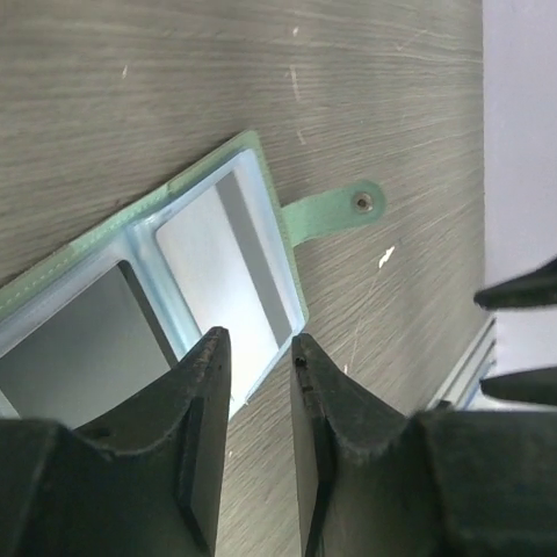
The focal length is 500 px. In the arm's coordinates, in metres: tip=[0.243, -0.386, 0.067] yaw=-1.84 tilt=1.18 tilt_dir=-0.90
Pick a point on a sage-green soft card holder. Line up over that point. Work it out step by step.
Sage-green soft card holder: pixel (179, 269)
Where the gripper would land: (159, 331)
Error right in the image: about 0.008 m
Error up in the image: about 0.022 m
Image right, in the arm's axes = (cos(yaw), sin(yaw)) = (cos(-1.84), sin(-1.84)) = (-0.266, -0.964)
Image up, in the arm's axes = (-sin(yaw), cos(yaw)) = (0.964, -0.266)
Move = error right * image right + error up * image up = 0.008 * (-0.266, -0.964) + 0.022 * (0.964, -0.266) = (0.019, -0.014) m
Goal = tip + move = (0.243, -0.386) + (0.019, -0.014) = (0.262, -0.400) m
Length of the move = sqrt(0.019^2 + (-0.014)^2) = 0.024 m
Lined up before moving (within 0.02 m)? 0.024 >= 0.02, so no
